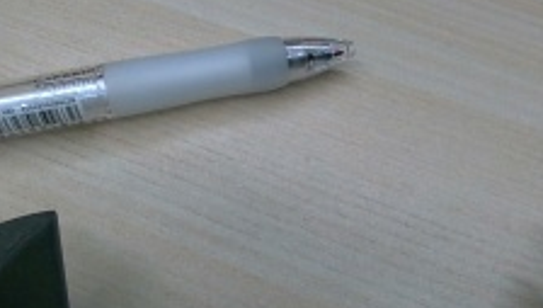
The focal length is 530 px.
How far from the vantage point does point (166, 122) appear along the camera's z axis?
122 millimetres

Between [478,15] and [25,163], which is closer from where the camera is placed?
[25,163]

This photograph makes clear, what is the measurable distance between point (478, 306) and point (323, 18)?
79 mm

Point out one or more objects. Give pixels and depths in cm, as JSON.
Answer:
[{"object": "pen", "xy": [61, 98], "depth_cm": 11.4}]

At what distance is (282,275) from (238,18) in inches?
2.71

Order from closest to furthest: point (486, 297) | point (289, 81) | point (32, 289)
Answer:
point (32, 289)
point (486, 297)
point (289, 81)

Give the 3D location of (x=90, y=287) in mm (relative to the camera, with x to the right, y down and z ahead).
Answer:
(-36, 26, 102)

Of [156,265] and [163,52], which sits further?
[163,52]

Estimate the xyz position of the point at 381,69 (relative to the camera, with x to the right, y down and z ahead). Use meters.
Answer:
(0.027, -0.020, 0.129)

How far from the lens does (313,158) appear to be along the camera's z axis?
11.7 cm

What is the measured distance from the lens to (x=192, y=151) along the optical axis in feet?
0.386

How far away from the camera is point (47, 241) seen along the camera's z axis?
0.077m

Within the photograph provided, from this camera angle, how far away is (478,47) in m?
0.133

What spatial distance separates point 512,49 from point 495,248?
0.054m

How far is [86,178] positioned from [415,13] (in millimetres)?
91

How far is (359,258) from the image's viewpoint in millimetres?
105

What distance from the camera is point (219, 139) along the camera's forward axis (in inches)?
4.70

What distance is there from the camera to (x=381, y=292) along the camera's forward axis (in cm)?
10.2
